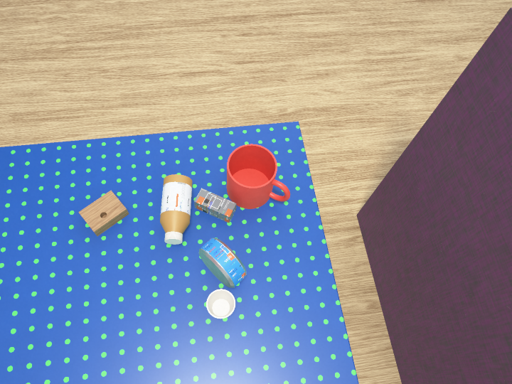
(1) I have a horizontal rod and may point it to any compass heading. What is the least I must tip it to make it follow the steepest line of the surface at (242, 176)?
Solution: 0°
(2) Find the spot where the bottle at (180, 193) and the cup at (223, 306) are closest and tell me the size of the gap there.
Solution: 10.4cm
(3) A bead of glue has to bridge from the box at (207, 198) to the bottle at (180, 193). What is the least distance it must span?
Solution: 0.5cm
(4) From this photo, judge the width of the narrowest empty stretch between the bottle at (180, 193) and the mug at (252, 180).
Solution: 6.3cm
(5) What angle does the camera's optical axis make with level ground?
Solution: 64°
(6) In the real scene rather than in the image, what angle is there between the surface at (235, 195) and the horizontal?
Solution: 90°
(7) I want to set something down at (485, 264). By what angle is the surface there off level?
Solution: 90°
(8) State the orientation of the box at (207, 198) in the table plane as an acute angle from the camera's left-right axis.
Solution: 24°
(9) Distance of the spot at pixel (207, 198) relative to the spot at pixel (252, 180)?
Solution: 10.2cm
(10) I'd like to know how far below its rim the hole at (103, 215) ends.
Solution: 1.4cm
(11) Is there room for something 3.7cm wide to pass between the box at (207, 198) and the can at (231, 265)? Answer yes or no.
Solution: yes
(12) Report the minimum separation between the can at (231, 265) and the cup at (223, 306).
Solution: 0.7cm
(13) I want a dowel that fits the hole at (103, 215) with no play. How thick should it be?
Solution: 1.1cm
